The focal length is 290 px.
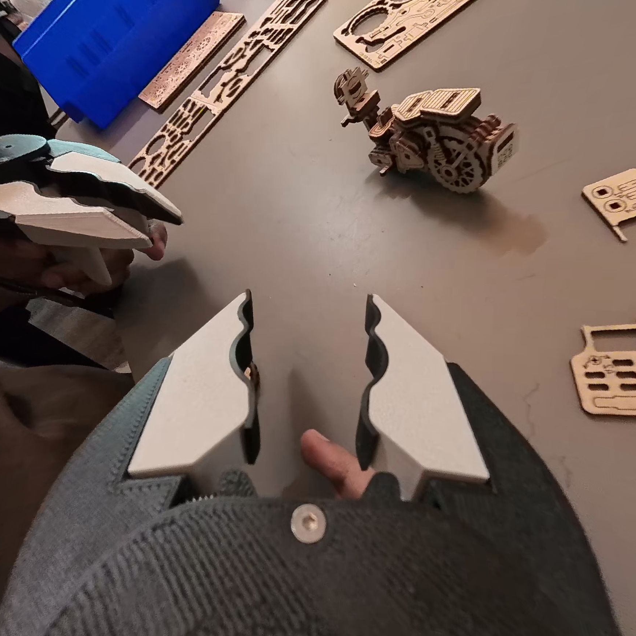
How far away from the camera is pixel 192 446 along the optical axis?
6.5cm

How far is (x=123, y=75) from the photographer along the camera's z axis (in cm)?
42.2

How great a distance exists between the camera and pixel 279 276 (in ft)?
0.658

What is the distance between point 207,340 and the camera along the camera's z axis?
97 mm

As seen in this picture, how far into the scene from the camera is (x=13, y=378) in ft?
0.796

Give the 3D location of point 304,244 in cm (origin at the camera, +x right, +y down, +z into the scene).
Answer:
(-0.9, -5.1, 20.3)

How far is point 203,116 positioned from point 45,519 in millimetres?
397

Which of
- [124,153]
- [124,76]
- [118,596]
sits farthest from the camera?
[124,76]

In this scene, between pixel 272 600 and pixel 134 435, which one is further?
pixel 134 435

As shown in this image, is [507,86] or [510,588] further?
[507,86]

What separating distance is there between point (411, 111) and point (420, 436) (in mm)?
156

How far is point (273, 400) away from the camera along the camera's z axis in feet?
0.549

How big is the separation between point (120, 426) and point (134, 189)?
5.79 inches

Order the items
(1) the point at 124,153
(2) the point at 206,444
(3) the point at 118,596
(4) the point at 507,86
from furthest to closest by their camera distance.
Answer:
(1) the point at 124,153, (4) the point at 507,86, (2) the point at 206,444, (3) the point at 118,596

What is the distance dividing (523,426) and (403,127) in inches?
6.01

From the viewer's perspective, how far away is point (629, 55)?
161 millimetres

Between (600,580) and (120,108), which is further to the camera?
(120,108)

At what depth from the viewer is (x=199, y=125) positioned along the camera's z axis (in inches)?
12.98

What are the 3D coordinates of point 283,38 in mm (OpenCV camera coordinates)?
(-38, -305, 324)

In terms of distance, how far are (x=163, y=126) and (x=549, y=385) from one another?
45.4 centimetres

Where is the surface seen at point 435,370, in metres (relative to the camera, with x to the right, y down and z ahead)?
(0.035, 0.016, 0.088)

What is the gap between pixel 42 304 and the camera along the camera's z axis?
5.823 ft

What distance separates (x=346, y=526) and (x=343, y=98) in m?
0.204
